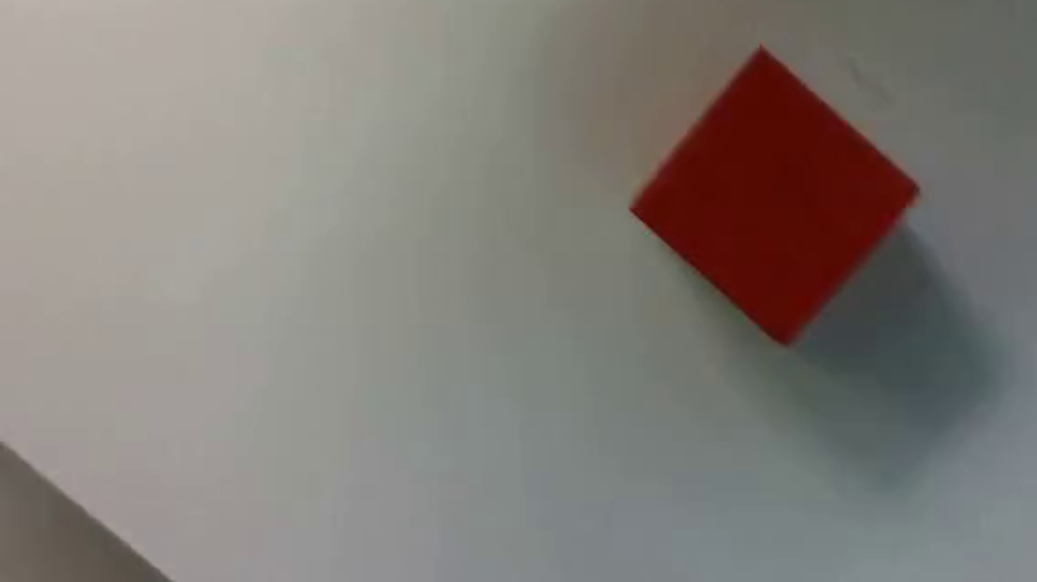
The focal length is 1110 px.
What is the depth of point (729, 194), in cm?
26.0
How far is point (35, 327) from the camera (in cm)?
33.9
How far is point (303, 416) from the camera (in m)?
0.33
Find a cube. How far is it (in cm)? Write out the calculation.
Position in the image: (775, 192)
Edge pixels: (693, 126), (856, 271)
Size in pixels = √((856 - 693)² + (271 - 126)²) = 218 px
Actual size ≈ 5.1 cm
Depth = focal length × actual size / size in pixels = 1110 × 5.1 / 218 = 26.0 cm
